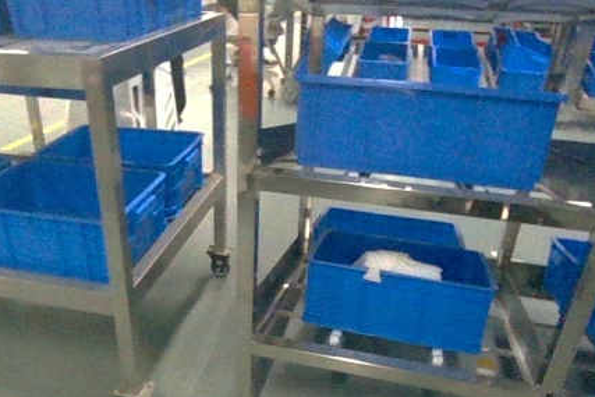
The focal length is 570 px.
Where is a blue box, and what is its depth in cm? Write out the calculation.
Location: (439, 315)
Endpoints: (309, 275), (489, 305)
Size in the image = √((489 − 309)² + (305 − 275)²) = 182 px
Actual size ≈ 40.6 cm
Distance from the camera = focal length × actual size ÷ size in the image = 570 × 40.6 ÷ 182 = 127.2 cm
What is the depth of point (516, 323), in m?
1.591
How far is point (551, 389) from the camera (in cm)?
117.1
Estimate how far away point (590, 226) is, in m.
0.986
